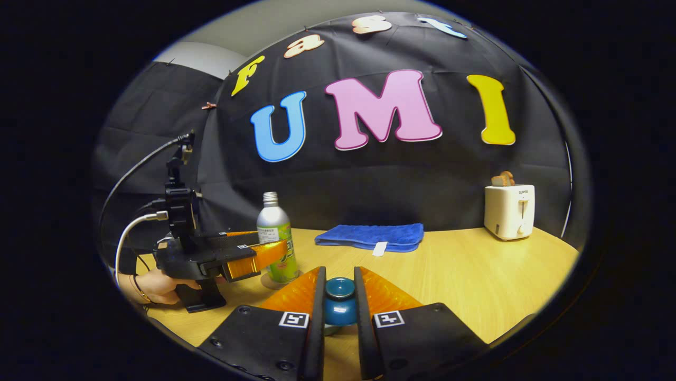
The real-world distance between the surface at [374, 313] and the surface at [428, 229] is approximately 23.2 inches.
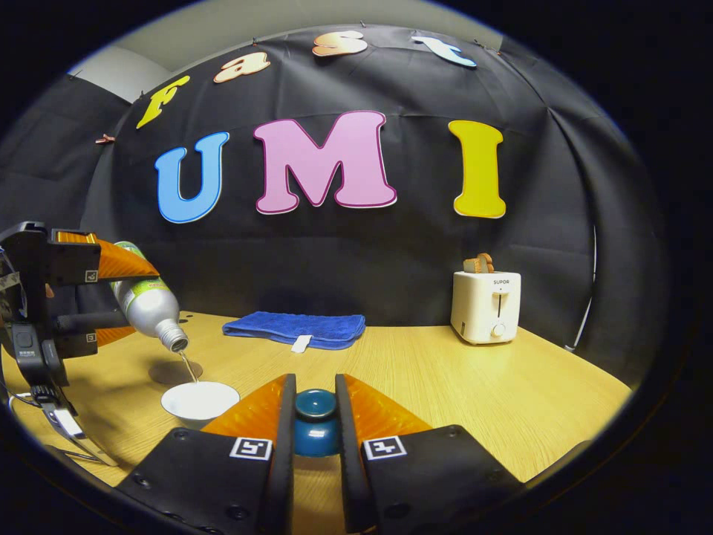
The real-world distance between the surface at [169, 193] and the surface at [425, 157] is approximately 33.0 inches.
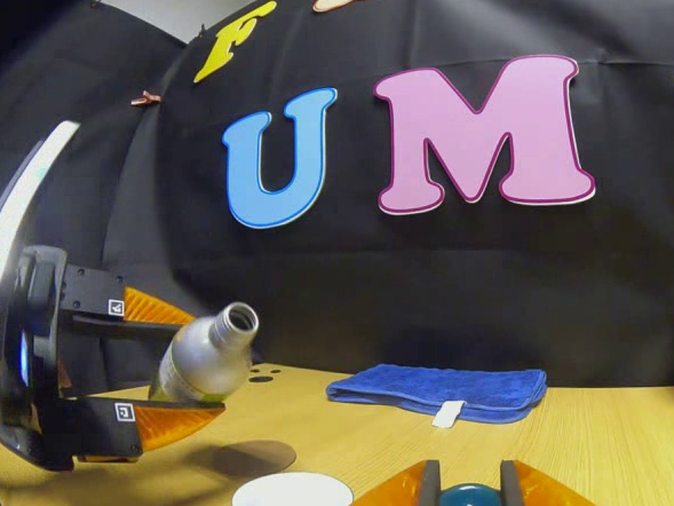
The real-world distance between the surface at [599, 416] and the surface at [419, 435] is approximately 10.0 inches.
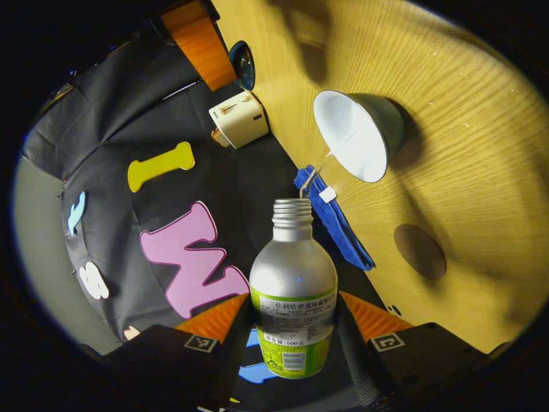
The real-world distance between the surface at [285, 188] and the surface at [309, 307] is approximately 21.2 inches.
